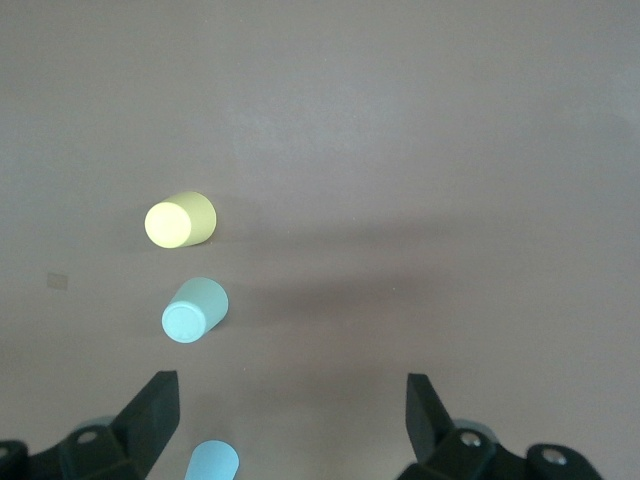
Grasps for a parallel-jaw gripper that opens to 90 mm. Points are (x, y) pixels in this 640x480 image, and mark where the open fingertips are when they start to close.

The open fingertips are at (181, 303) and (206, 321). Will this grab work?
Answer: No

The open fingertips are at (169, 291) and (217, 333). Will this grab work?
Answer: Yes

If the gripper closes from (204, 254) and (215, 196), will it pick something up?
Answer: No

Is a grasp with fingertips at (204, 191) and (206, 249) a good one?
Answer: No

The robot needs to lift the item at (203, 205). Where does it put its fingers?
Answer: [[169, 192], [191, 251]]

